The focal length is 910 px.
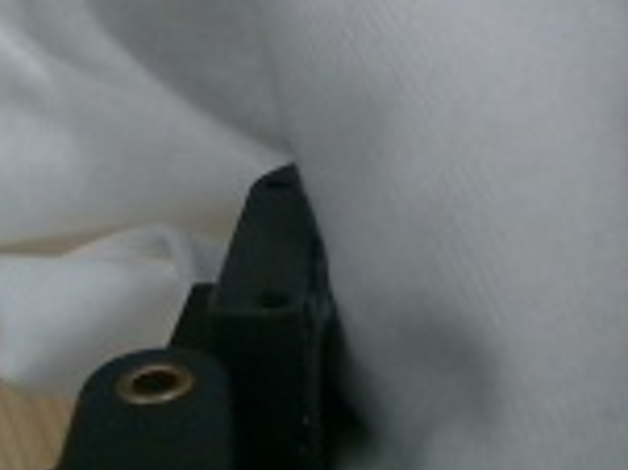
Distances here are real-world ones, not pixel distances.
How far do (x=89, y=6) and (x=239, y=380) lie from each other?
0.047 metres

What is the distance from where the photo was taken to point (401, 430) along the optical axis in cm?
7.4

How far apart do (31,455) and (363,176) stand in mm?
149

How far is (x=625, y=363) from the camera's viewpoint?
0.214ft

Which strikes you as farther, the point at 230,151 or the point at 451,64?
the point at 230,151

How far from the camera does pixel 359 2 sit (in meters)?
0.073

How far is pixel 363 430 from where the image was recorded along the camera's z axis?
3.11 inches

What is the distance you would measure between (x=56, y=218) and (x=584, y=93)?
64 millimetres

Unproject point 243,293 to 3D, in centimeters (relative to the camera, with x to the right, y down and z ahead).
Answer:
(-0.6, 0.5, 7.5)

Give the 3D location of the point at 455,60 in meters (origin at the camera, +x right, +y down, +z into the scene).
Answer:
(0.011, -0.014, 0.070)

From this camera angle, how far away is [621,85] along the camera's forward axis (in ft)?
0.241

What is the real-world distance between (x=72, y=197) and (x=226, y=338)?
41 millimetres

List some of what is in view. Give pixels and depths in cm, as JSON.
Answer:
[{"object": "white cloth", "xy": [413, 60], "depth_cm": 7.1}]

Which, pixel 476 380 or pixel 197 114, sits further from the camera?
pixel 197 114

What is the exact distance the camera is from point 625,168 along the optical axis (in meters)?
0.071

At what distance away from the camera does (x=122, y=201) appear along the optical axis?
0.350 feet

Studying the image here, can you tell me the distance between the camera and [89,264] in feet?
0.353

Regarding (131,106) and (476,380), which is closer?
(476,380)
